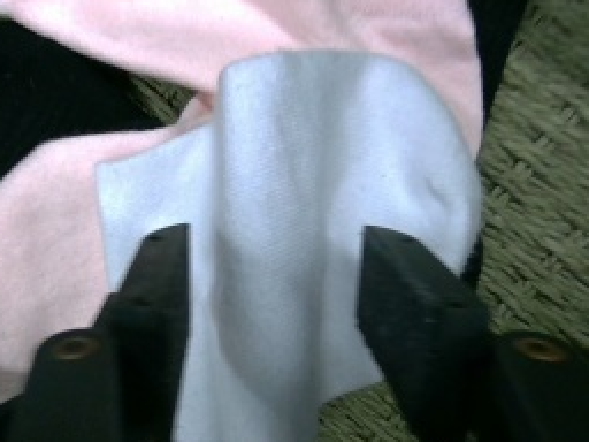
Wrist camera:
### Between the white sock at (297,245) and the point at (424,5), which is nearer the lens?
The white sock at (297,245)

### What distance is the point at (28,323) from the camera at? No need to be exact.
0.13 m

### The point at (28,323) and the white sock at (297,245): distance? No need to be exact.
0.09 m

